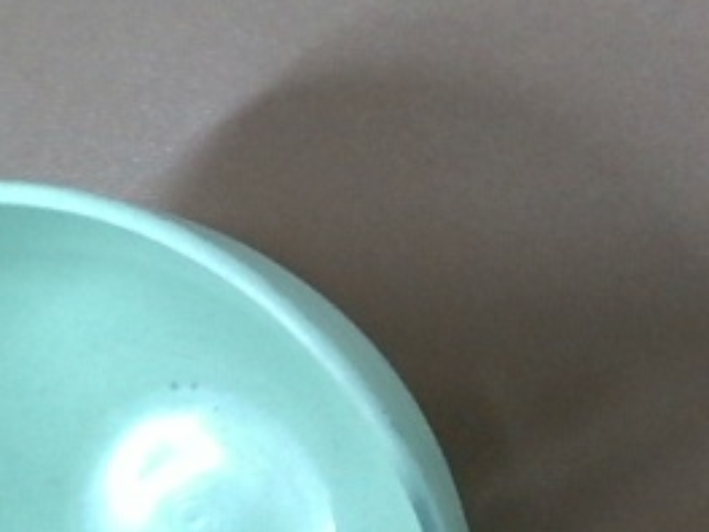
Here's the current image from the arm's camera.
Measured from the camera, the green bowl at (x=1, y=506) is 19 cm away.
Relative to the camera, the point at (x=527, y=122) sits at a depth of 19 cm.
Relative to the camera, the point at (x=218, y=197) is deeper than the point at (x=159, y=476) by 3 cm.
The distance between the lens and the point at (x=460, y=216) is 20 cm.
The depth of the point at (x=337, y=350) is 14 cm.
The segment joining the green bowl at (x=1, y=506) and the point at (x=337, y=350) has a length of 8 cm.
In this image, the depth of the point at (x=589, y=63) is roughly 19 cm.
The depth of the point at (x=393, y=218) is 21 cm.
